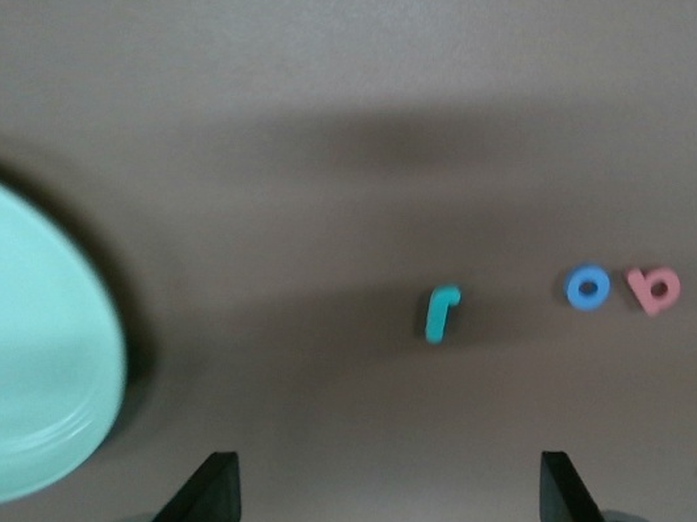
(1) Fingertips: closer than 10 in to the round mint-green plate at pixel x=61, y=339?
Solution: Yes
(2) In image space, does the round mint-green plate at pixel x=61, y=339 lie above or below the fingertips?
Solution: Above
